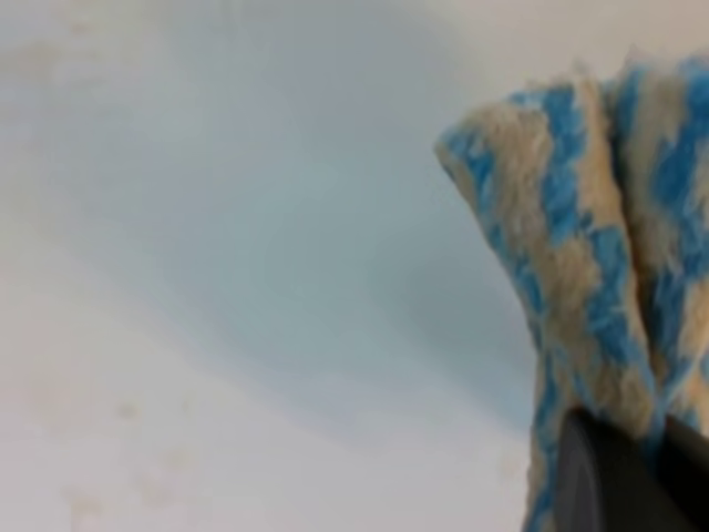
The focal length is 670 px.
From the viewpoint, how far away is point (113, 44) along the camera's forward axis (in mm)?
222

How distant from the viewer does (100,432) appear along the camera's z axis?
214 mm

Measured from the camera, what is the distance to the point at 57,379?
0.709 feet

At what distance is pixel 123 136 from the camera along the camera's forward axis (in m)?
0.22

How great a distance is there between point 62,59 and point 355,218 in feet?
0.36

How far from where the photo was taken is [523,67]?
20.9cm

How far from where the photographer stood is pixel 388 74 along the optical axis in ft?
0.70

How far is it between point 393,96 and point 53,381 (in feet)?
0.46

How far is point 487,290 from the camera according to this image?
20.5 centimetres

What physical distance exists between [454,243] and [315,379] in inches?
2.37

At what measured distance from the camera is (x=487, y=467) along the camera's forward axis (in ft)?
0.66

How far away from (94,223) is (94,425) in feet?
0.21

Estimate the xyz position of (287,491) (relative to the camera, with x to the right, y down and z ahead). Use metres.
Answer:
(-0.017, 0.063, 0.207)

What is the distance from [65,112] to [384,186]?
10.7cm

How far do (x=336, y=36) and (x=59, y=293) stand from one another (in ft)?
0.40

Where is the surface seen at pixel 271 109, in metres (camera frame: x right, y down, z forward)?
(-0.022, -0.056, 0.216)

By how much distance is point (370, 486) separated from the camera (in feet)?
0.67

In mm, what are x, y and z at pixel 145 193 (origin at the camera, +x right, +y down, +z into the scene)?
(-63, -30, 217)
